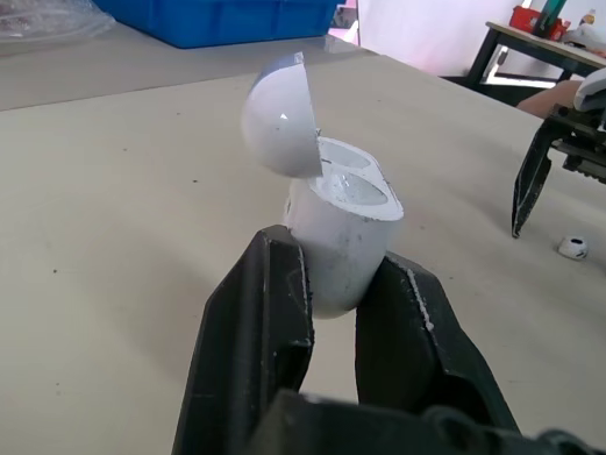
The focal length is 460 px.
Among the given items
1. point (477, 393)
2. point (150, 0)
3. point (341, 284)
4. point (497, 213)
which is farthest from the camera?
point (150, 0)

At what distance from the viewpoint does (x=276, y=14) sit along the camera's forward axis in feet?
1.87

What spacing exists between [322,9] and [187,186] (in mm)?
526

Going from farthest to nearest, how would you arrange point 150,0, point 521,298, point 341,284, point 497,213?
point 150,0
point 497,213
point 521,298
point 341,284

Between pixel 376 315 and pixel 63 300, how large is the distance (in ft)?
0.43

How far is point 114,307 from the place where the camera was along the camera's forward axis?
0.546 ft

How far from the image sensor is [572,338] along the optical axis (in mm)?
228

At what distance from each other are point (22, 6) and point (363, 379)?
410 millimetres

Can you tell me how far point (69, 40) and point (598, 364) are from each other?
1.467 ft

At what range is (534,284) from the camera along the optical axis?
0.26 m

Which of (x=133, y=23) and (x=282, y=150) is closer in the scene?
(x=282, y=150)

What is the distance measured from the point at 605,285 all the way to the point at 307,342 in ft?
0.94

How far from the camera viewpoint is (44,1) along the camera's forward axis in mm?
371

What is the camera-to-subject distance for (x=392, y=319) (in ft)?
0.25

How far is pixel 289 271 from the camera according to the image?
0.238ft

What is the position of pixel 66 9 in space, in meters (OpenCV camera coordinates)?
(-0.203, -0.187, 0.386)

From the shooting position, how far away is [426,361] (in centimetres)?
6.5

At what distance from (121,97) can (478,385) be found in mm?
333

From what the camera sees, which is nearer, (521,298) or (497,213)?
(521,298)

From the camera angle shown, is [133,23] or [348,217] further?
[133,23]

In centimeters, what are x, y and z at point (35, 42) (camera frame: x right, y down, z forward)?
(-21.4, -14.8, 35.8)

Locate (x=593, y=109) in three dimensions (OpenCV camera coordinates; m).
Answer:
(0.183, -0.074, 0.290)

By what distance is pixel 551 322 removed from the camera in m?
0.23
